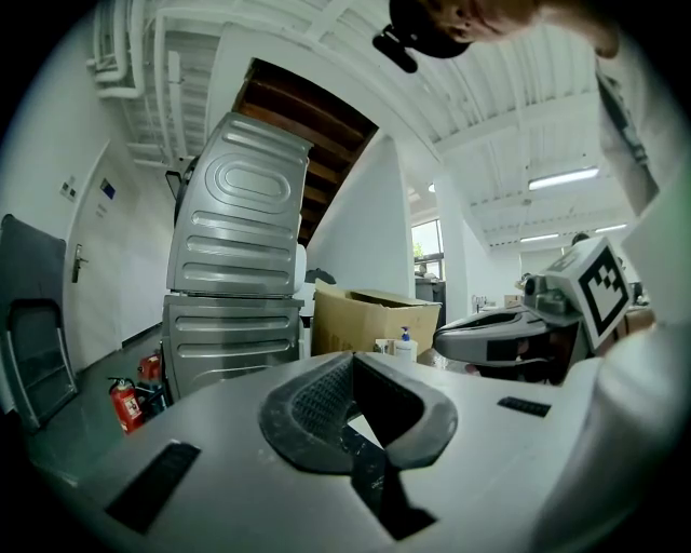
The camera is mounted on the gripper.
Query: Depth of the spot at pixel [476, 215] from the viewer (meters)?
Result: 2.661m or so.
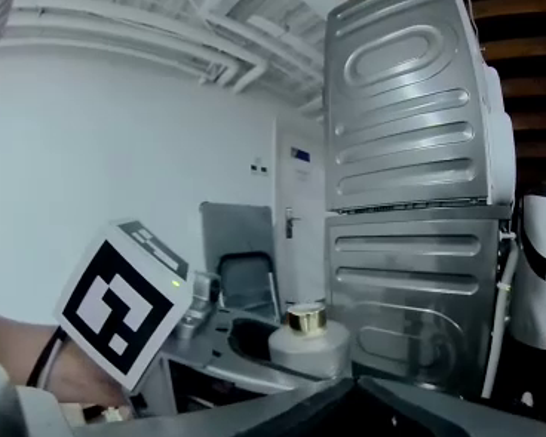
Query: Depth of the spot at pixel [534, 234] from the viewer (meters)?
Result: 0.563m or so.
